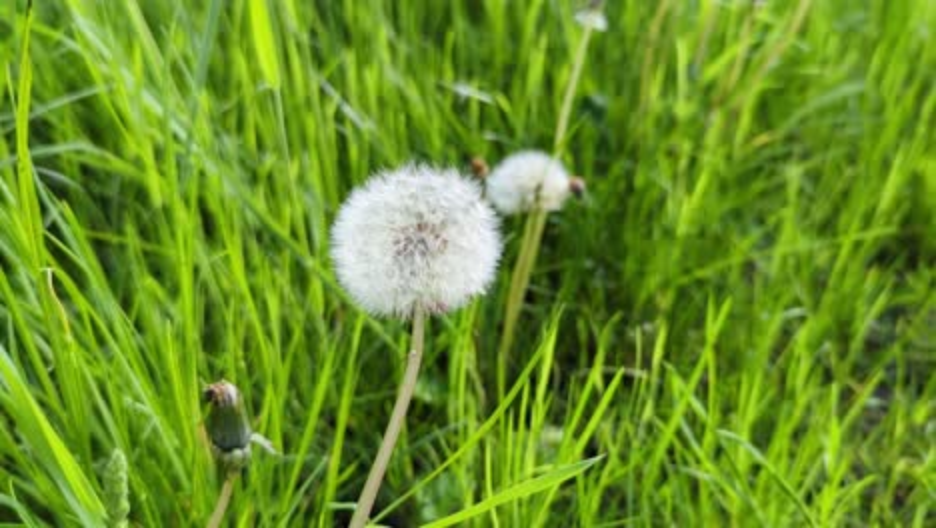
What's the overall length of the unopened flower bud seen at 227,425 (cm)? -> About 2.2 cm.
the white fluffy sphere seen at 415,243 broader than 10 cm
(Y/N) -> N.
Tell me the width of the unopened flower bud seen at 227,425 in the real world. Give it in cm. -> About 1.1 cm.
